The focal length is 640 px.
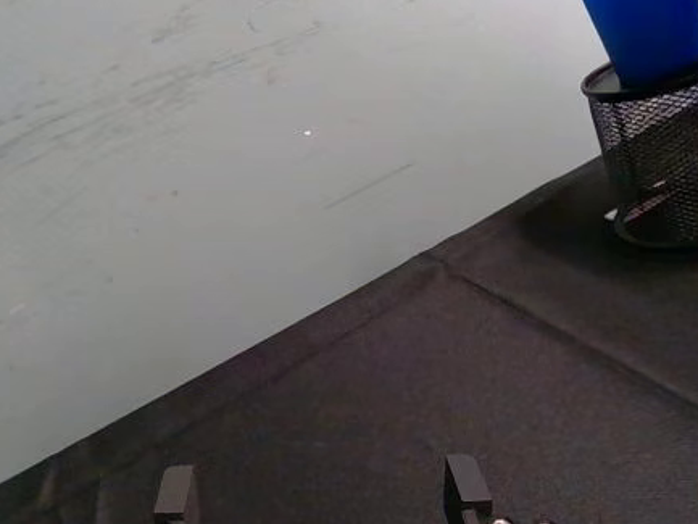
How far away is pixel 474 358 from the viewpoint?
358 mm

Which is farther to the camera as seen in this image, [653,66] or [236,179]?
[236,179]

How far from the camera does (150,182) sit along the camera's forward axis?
2.110ft

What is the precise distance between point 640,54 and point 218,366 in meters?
0.32

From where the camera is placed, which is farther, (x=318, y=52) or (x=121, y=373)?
(x=121, y=373)

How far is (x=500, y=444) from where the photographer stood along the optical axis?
302 mm

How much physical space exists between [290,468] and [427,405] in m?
0.08

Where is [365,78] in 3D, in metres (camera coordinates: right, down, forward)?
(0.017, -0.202, 0.691)

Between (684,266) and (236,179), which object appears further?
(236,179)

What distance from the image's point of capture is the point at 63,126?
592 mm

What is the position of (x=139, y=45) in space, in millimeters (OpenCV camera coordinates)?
(-203, -210, 592)

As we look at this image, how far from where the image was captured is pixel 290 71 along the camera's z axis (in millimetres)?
658

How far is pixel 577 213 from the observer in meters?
0.45

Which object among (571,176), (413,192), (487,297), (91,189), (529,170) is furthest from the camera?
(529,170)

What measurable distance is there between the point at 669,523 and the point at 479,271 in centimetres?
20.4

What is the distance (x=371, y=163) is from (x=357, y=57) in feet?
0.40

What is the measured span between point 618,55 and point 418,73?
0.39 metres

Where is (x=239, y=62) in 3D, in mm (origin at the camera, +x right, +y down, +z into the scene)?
(-112, -204, 634)

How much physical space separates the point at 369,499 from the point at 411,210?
1.676ft

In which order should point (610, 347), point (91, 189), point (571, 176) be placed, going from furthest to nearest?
point (91, 189) → point (571, 176) → point (610, 347)

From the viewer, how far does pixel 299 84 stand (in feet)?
2.19

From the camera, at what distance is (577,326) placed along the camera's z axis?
352 millimetres

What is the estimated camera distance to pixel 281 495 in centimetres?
31.8
